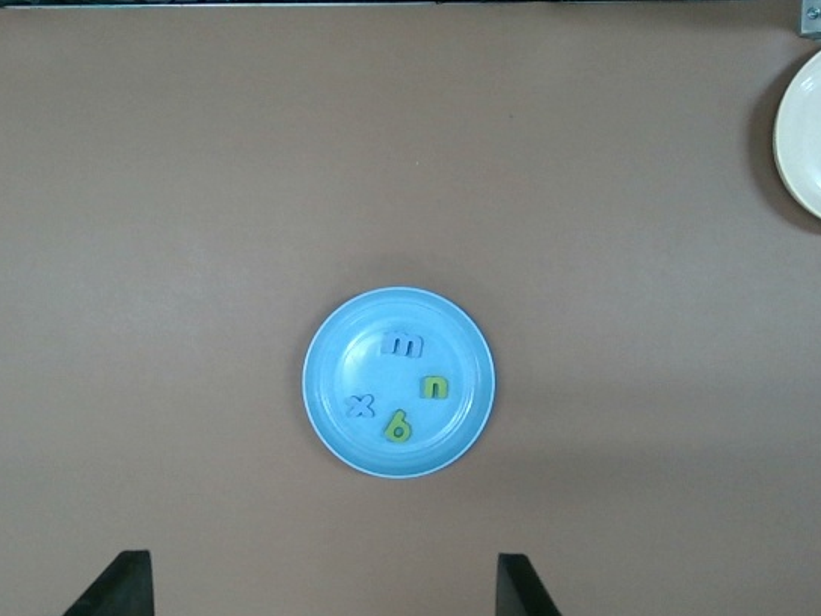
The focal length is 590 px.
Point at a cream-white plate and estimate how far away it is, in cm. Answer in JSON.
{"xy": [806, 121], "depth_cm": 60.7}
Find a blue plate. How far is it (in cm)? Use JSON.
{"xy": [397, 370], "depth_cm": 62.9}
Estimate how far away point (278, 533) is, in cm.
64.4
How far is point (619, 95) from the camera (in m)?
0.621
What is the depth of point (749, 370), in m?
0.631
